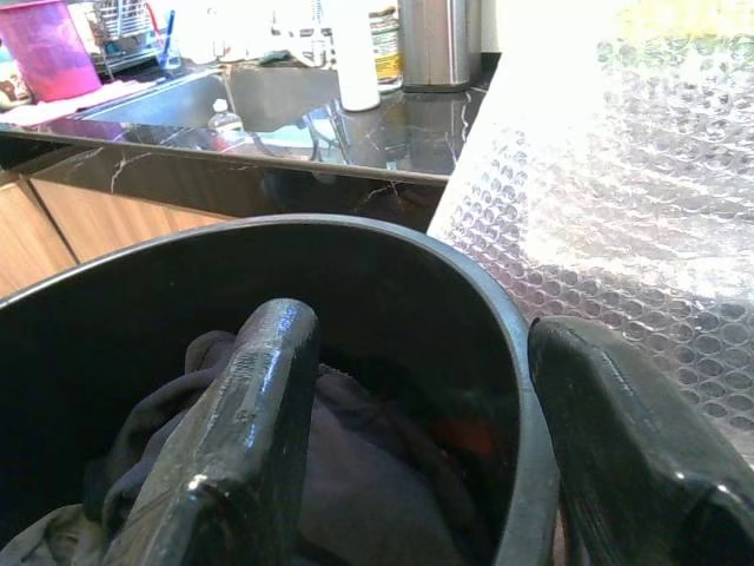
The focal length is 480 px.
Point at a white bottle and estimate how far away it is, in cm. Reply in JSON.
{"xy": [357, 81], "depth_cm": 69.8}
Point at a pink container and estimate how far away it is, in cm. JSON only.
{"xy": [38, 30], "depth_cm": 101.0}
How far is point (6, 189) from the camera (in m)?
1.000
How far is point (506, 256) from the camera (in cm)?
24.2
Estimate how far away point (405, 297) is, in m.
0.240
